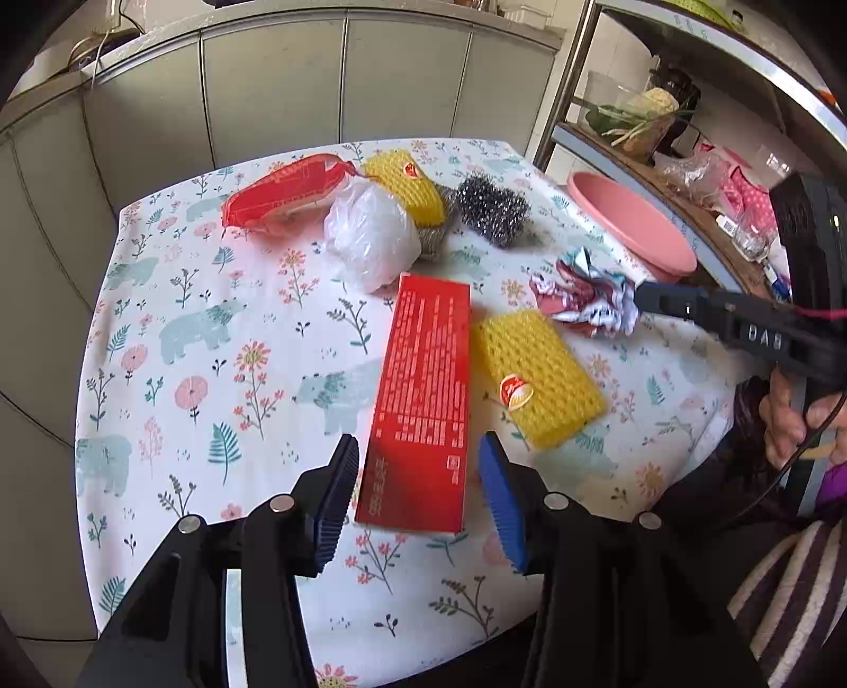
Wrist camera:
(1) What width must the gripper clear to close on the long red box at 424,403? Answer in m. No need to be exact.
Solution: Maybe 0.04 metres.
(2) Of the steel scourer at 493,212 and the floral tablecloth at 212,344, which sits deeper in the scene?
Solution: I think the steel scourer.
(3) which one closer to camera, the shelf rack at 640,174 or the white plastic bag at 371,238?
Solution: Closer: the white plastic bag
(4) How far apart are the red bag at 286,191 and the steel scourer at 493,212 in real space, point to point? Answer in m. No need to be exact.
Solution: 0.16 metres or so.
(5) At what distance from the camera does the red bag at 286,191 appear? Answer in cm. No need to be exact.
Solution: Roughly 19 centimetres.
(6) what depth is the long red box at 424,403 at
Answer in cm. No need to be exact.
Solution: Estimated at 14 centimetres.
